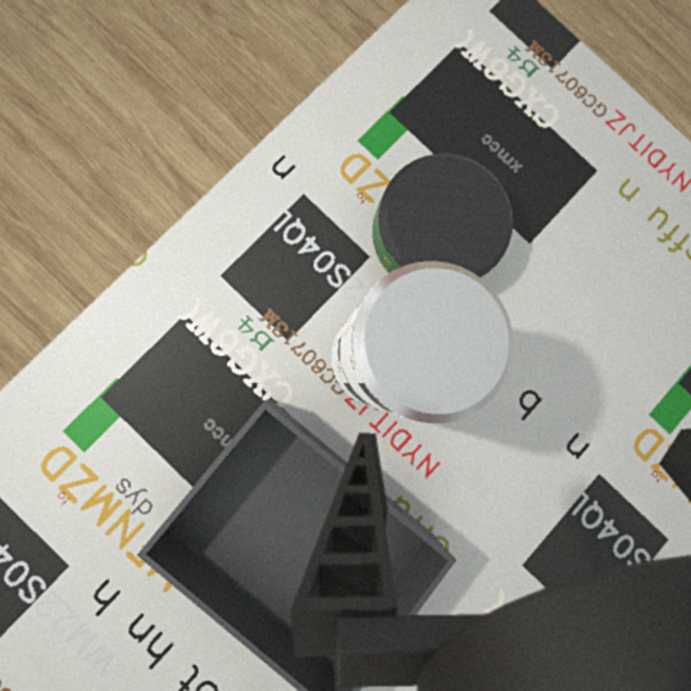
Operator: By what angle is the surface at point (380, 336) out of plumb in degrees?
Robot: 90
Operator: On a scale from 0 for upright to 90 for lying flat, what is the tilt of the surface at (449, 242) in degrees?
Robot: 90
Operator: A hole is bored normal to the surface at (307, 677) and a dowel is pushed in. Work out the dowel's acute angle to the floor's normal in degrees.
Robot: 90
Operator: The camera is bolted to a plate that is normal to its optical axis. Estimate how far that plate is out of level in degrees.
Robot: 8
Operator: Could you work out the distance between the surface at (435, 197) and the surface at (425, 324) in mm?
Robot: 130
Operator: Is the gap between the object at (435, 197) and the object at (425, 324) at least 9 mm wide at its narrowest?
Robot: Yep.
